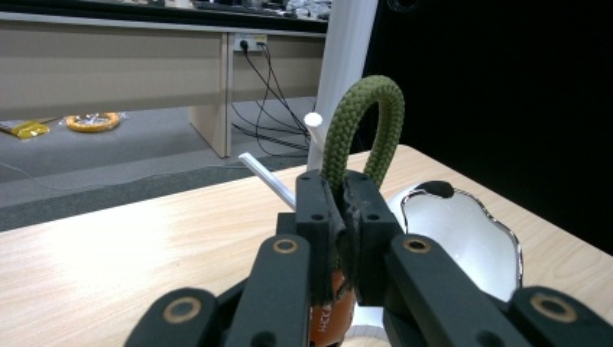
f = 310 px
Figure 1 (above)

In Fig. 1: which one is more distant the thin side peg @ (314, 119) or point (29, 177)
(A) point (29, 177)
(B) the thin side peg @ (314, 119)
(A)
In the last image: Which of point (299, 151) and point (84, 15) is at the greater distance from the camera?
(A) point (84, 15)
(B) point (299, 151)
(B)
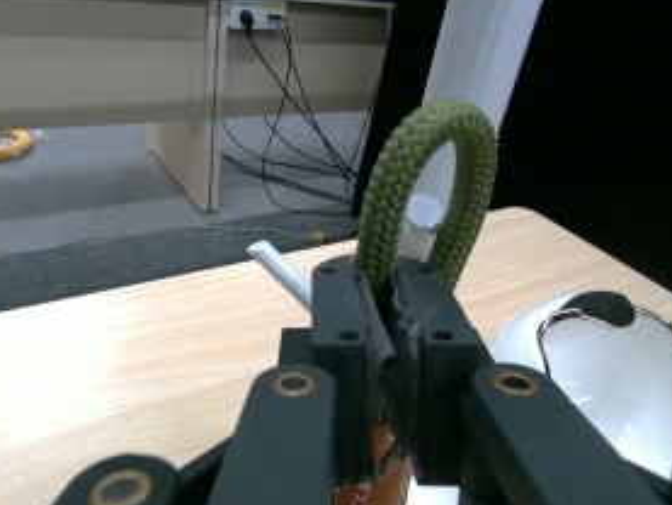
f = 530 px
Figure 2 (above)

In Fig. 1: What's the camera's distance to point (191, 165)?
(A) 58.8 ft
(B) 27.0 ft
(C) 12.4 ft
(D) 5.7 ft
(D)
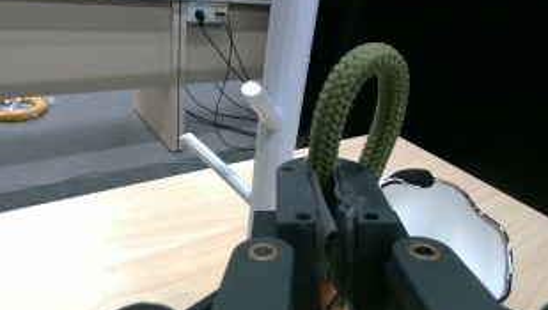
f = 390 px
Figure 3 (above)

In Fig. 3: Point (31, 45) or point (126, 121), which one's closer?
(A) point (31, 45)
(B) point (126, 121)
(A)
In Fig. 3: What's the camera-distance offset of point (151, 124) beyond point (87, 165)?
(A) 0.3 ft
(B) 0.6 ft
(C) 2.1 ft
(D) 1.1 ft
(D)
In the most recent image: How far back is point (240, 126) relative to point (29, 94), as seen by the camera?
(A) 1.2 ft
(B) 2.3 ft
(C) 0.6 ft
(B)
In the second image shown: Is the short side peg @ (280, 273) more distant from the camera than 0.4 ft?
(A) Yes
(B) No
(A)
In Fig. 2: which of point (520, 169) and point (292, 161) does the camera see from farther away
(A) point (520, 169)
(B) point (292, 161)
(B)
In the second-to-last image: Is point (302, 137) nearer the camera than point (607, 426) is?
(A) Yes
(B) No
(B)
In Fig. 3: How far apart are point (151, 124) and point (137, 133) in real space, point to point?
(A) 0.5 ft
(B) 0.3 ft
(B)
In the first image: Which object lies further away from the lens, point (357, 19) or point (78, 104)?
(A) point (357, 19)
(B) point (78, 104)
(B)
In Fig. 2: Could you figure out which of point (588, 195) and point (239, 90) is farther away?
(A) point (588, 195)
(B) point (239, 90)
(B)
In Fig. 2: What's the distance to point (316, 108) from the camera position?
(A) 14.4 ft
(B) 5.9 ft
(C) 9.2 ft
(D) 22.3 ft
(B)
